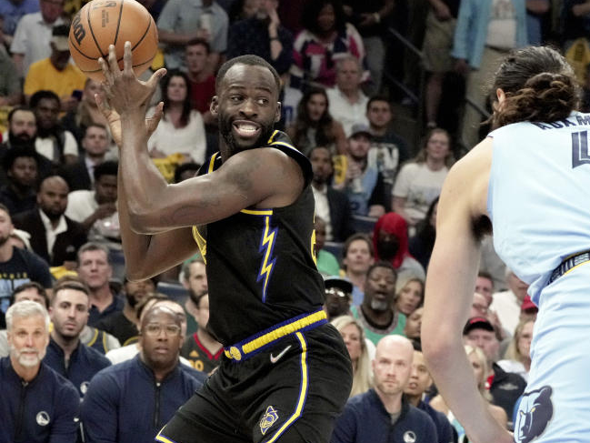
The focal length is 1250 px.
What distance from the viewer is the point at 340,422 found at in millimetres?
8142

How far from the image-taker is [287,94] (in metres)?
13.4

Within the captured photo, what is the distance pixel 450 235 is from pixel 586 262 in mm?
401

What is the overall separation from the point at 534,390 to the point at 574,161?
66cm

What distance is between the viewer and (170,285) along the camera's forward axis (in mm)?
10774

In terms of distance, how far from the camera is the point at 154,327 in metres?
7.93

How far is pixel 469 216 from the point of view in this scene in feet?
11.6

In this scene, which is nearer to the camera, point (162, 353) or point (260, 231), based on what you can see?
point (260, 231)

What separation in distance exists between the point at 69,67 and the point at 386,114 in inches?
132

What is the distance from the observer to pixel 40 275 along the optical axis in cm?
1007

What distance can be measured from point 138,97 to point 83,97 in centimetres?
846

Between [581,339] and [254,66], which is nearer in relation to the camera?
[581,339]

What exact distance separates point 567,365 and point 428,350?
1.43ft

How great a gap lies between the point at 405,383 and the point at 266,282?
4093 millimetres

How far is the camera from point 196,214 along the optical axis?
4.32 meters

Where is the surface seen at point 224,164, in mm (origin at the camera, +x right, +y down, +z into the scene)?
(-253, -205, 4484)

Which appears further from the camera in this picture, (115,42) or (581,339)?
(115,42)

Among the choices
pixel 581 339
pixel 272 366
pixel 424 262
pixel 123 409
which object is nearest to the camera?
pixel 581 339

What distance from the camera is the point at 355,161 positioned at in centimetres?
1289

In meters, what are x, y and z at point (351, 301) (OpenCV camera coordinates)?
(0.46, 0.65, 10.18)

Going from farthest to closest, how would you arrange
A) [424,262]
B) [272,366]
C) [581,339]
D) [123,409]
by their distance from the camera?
[424,262]
[123,409]
[272,366]
[581,339]

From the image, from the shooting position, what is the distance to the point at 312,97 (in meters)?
12.7

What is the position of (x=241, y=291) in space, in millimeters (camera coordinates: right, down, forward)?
(-194, 253, 4540)
